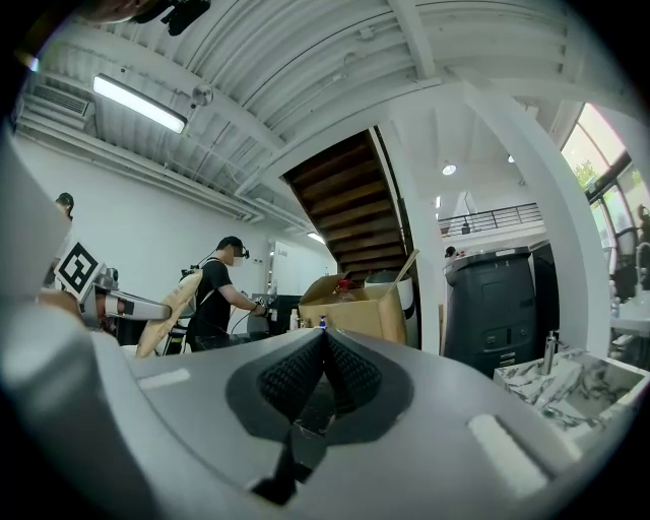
point (296,293) depth: 3573 millimeters
depth of point (455,356): 674 millimeters
range delta point (314,265) minus point (222,215): 1712 millimeters
line length point (455,356) to point (374,293): 730 millimeters
